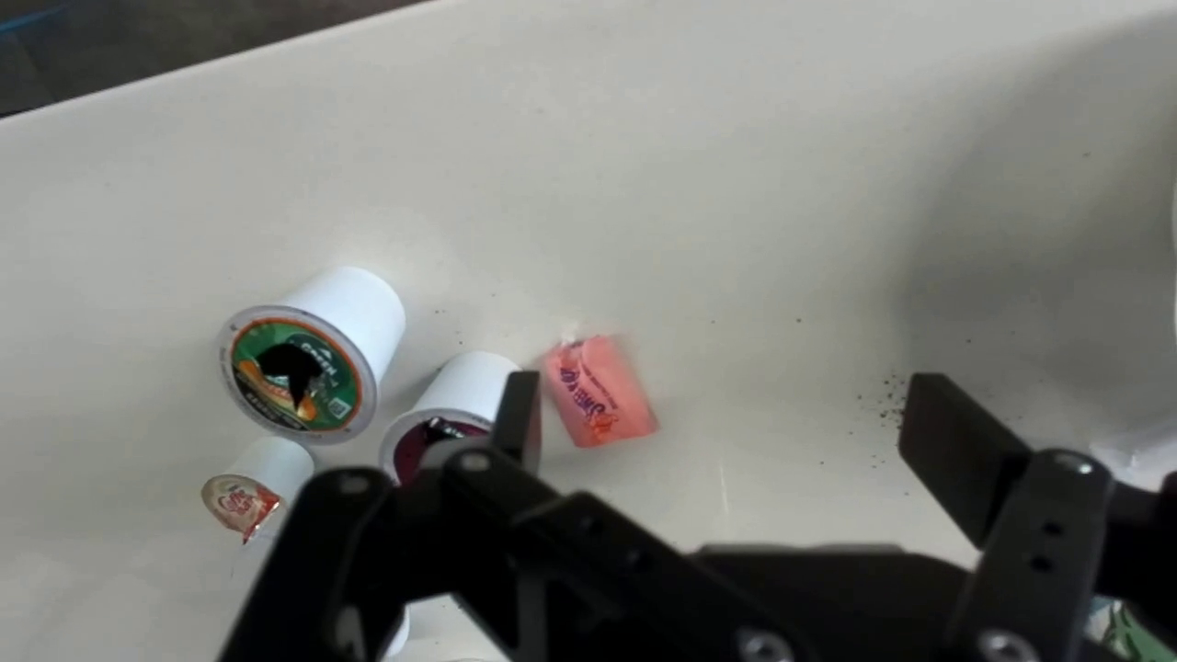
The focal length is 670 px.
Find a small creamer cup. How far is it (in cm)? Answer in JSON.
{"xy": [253, 488], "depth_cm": 25.1}
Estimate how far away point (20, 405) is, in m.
0.283
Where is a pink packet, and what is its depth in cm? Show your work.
Location: (600, 391)
Edge pixels: (557, 410), (636, 375)
Apparent size = √((636 − 557)² + (410 − 375)²) = 86 px
True size ≈ 3.2 cm
Depth = focal length × true size / apparent size = 670 × 3.2 / 86 = 24.9 cm
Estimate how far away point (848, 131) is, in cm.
19.7
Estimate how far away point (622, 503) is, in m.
0.276
